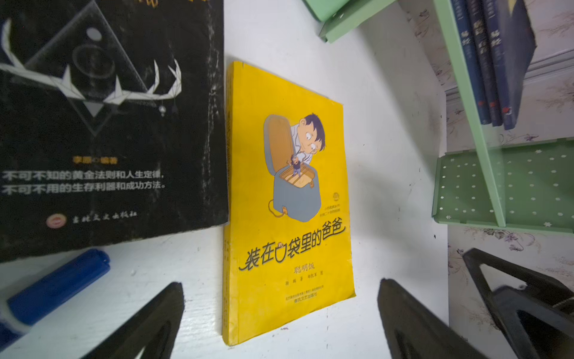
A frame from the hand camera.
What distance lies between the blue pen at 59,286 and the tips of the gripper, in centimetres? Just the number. 10.9
